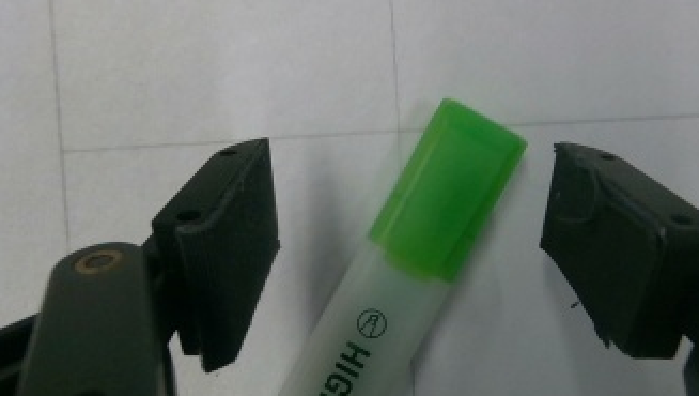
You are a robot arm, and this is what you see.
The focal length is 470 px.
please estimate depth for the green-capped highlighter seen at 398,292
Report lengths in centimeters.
11.1 centimeters

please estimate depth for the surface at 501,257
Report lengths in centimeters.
12.3 centimeters

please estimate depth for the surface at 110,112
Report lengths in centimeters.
13.6 centimeters

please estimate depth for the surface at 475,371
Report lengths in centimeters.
12.2 centimeters

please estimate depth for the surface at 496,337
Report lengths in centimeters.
12.2 centimeters

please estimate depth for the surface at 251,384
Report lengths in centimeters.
12.9 centimeters

